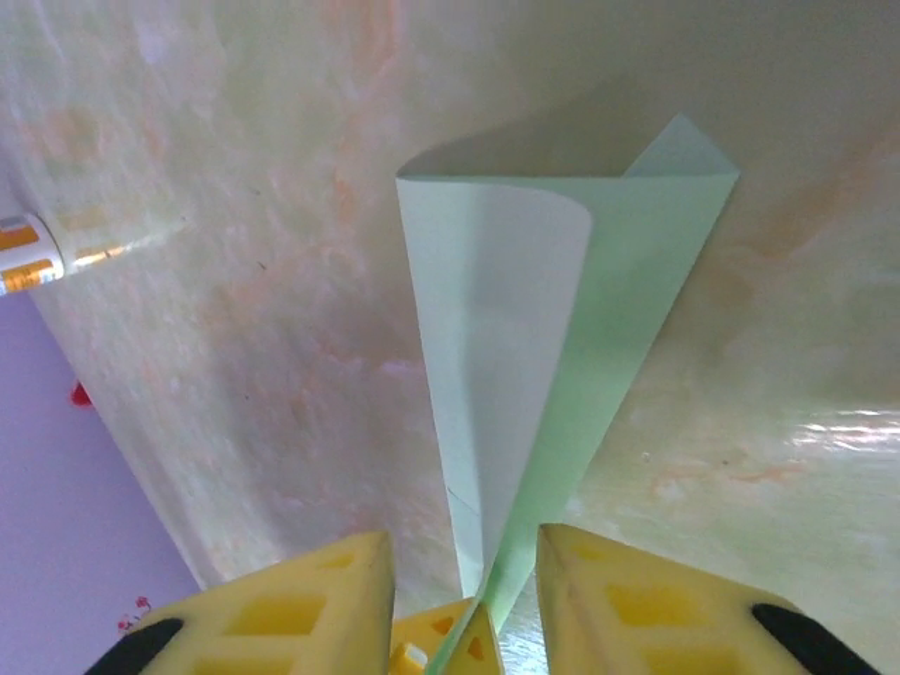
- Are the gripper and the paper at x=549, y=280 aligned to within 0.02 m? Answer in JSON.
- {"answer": false}
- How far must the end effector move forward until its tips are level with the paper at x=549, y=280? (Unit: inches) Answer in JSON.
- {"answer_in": 1.8}
